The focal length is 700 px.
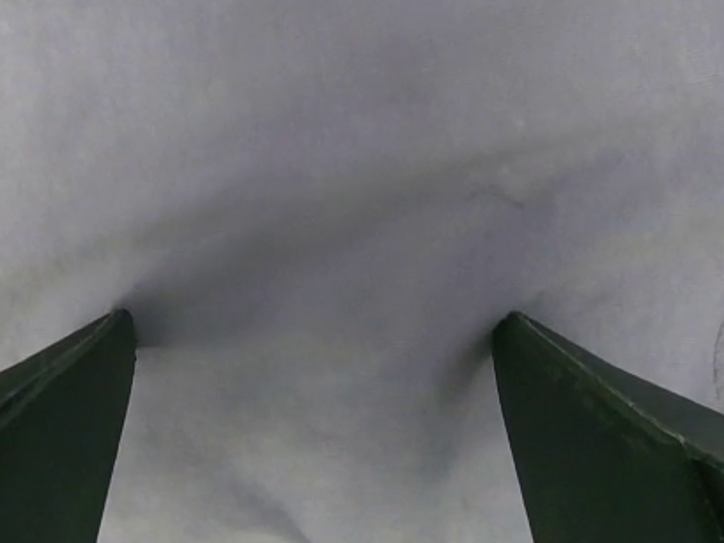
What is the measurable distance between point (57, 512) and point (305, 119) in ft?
0.272

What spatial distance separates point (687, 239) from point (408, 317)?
6.2 centimetres

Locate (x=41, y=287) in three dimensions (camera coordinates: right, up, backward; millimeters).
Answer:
(-69, -3, -146)

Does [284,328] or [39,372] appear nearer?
[39,372]

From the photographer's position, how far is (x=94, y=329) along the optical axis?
12.7 cm

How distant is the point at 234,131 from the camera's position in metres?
0.138

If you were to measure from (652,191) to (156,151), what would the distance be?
0.337ft

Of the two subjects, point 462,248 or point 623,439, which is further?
point 462,248

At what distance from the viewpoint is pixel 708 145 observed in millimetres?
146

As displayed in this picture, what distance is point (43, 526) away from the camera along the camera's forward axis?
9.9 cm

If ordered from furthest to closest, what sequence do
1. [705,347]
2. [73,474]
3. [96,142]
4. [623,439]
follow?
[705,347] > [96,142] > [73,474] > [623,439]

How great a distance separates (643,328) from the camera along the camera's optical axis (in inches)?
6.28

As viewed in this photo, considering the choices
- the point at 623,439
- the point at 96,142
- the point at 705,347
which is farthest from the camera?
the point at 705,347

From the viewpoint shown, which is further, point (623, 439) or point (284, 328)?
point (284, 328)

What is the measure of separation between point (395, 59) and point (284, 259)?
0.047 metres

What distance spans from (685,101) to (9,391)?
0.134 m

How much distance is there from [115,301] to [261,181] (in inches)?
1.65

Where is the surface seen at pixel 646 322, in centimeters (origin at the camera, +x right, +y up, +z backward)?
(6.3, -1.1, -15.9)

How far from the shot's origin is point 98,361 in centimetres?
12.2

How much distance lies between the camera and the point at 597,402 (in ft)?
0.319

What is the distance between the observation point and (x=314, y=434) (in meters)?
0.163

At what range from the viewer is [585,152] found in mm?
145

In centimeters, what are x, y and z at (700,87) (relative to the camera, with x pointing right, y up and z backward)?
(6.7, 3.7, -14.2)
